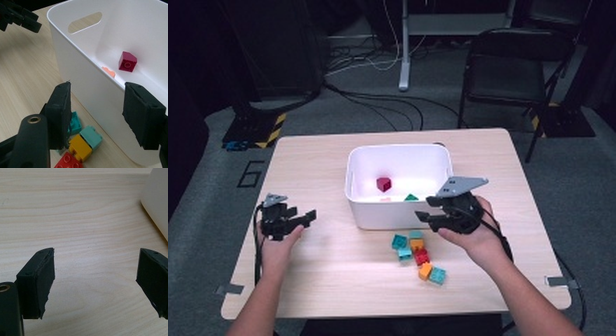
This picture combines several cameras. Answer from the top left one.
Q1. what depth is the teal brick located at (91, 136) at
I need it in centimetres. Write numbers in words.
A1. twenty-three centimetres

Q2. Please work out how wide the teal brick located at (91, 136) is. I need it in centimetres. Write numbers in words.
A2. two centimetres

Q3. depth from camera for the yellow brick located at (80, 147)
I need it in centimetres. Write numbers in words.
A3. twenty-two centimetres

Q4. Estimate how far the yellow brick located at (80, 147) lies from the teal brick located at (91, 136) in the physical scene. I need it in centimetres. Write numbers in words.
A4. two centimetres

